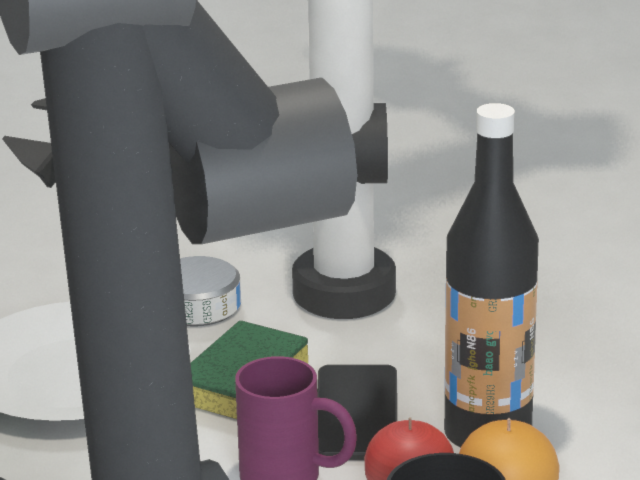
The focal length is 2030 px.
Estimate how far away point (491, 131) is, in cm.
161.5
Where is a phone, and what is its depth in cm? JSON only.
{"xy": [361, 400], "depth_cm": 179.1}
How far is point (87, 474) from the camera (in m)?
1.710
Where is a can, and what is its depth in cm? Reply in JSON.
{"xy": [209, 289], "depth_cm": 192.1}
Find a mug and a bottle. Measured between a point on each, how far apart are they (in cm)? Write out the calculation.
Mug: at (284, 421), depth ≈ 164.4 cm
Bottle: at (490, 291), depth ≈ 165.5 cm
Difference across the image ≈ 19.8 cm
Depth difference = 165.5 − 164.4 = 1.1 cm
Straight-line distance = √(difference across the image² + depth difference²) = √(19.8² + 1.1²) = 19.8 cm
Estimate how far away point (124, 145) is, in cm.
128.2
